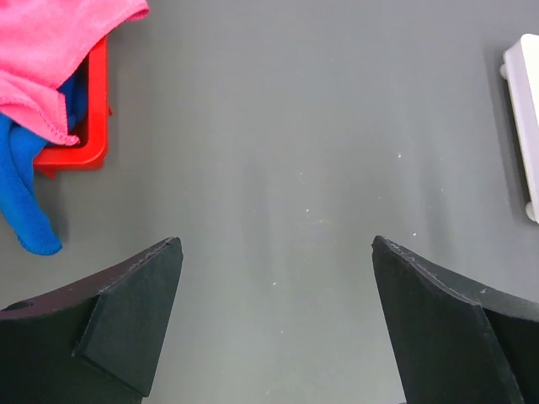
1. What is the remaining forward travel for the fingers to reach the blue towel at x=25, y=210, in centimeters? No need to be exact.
7 cm.
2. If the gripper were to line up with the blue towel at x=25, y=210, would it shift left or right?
Left.
